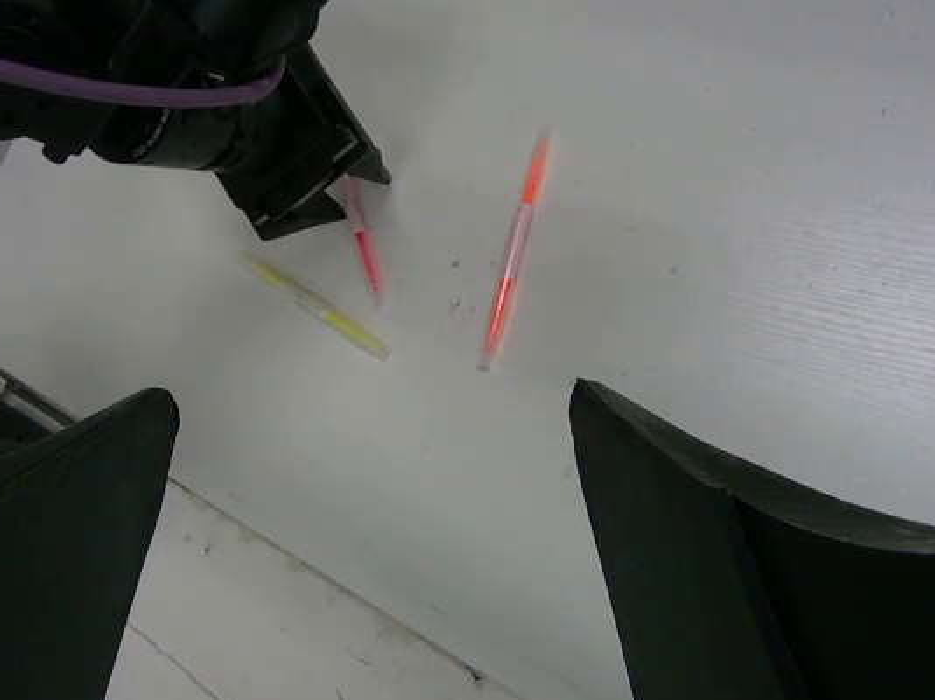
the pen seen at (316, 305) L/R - left
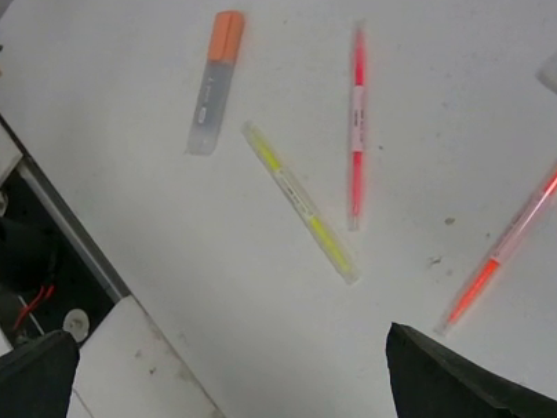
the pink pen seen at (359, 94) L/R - right
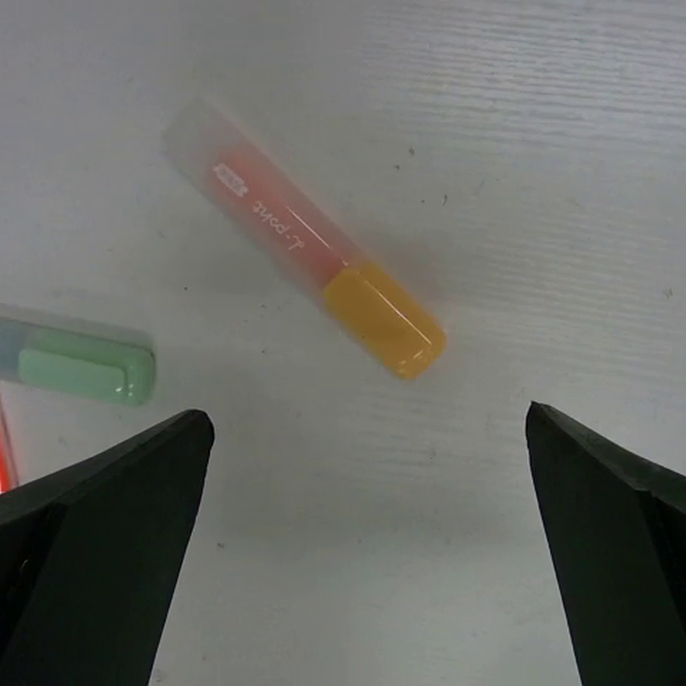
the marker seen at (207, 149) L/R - left
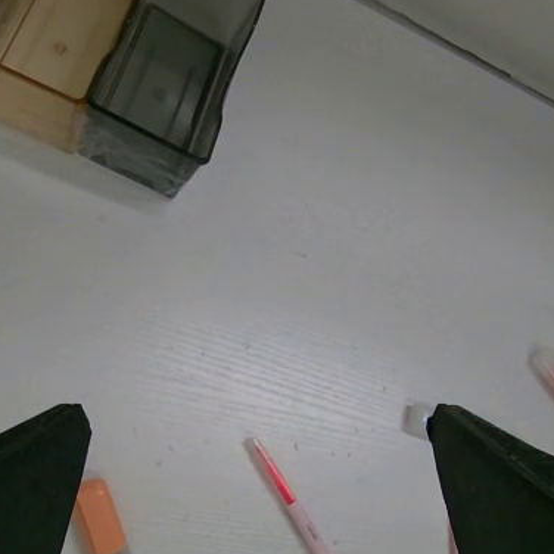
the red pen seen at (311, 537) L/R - right
